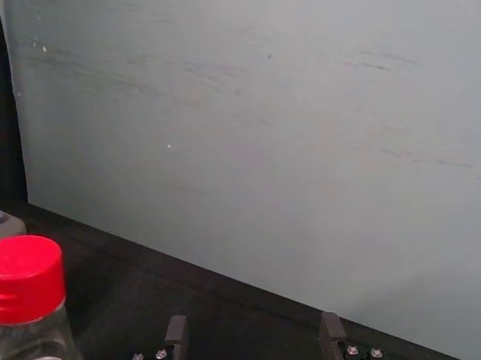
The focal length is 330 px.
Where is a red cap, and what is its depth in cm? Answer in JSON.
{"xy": [18, 269], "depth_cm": 11.9}
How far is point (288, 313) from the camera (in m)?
0.374
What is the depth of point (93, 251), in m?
0.425
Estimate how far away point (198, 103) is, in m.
0.658
